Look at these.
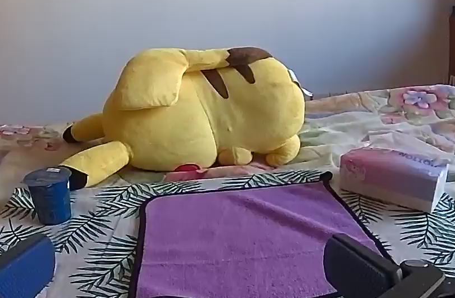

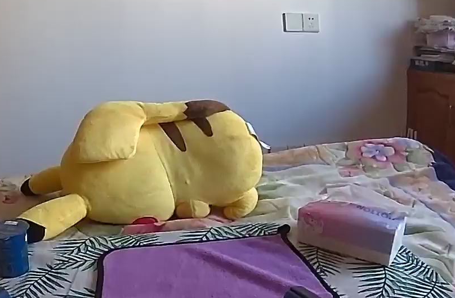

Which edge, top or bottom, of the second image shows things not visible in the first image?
Top.
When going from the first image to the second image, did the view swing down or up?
Up.
